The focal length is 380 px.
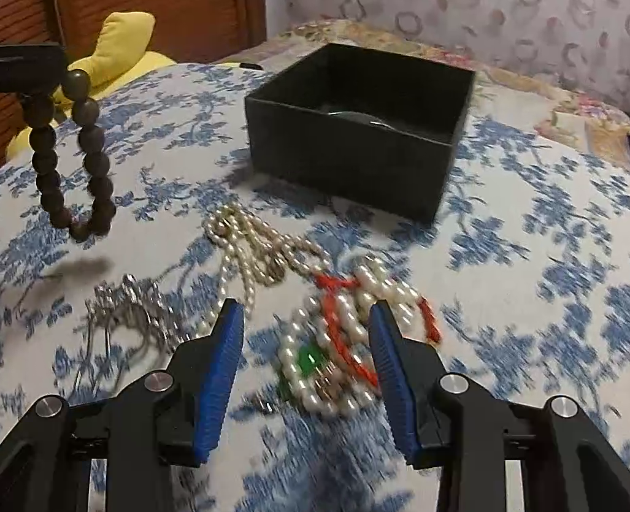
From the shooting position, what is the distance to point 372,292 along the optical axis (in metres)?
0.174

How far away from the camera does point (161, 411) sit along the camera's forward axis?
7.3 centimetres

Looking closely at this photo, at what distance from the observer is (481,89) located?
40.19 inches

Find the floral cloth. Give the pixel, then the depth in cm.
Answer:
[584, 295], 17.9 cm

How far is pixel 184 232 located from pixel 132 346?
7.9cm

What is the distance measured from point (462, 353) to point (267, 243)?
117mm

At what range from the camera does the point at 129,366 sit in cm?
15.9

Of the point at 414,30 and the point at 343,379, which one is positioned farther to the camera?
the point at 414,30

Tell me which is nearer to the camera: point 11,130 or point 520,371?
point 520,371

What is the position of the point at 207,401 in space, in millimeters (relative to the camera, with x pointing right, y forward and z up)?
(-24, 79, -33)

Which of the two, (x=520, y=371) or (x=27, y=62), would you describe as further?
(x=520, y=371)

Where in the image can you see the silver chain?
[130,313]

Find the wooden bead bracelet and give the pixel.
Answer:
(75,154)

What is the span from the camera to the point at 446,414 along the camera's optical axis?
74 mm

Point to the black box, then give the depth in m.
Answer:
[357,129], 0.193 m

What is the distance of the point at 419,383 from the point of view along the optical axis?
82 mm

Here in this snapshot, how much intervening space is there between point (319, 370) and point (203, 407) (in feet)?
0.272

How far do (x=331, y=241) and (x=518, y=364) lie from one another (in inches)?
4.73

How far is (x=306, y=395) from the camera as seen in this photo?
5.73 inches

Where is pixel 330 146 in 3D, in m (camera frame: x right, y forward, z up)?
(0.009, 0.210, 0.062)

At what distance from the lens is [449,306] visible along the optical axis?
0.181m
